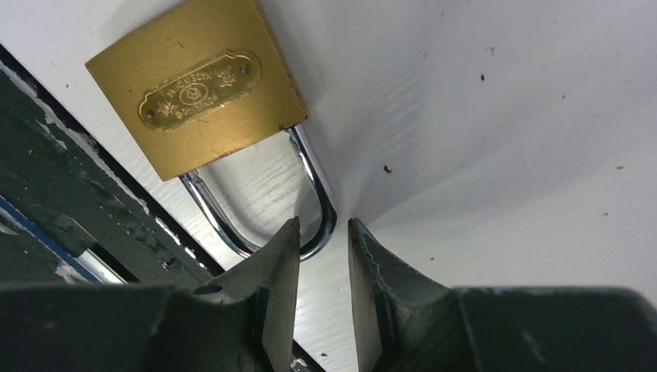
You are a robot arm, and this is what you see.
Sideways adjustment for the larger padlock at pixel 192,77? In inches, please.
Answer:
Left: 1.8 in.
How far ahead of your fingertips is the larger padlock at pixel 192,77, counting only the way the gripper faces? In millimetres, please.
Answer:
About 20 mm.
